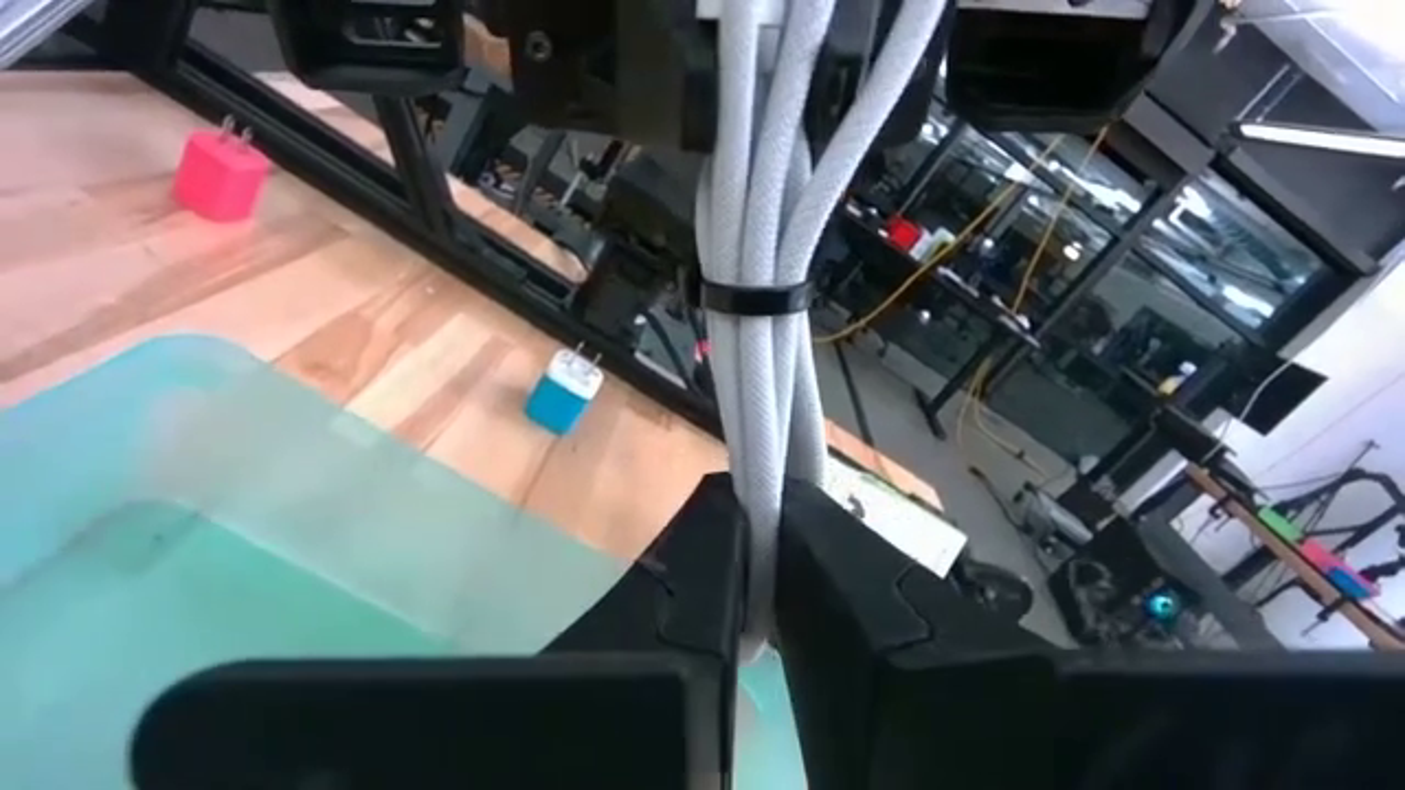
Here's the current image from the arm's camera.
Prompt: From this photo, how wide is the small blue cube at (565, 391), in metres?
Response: 0.034 metres, roughly.

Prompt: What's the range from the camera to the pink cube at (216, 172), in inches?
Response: Somewhere near 15.5 inches.

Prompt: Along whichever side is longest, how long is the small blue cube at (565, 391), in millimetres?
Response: close to 51 millimetres

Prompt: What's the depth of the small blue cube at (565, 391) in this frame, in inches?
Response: It's about 16.8 inches away.

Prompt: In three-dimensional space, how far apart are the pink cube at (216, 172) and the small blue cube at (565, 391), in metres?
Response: 0.226 metres

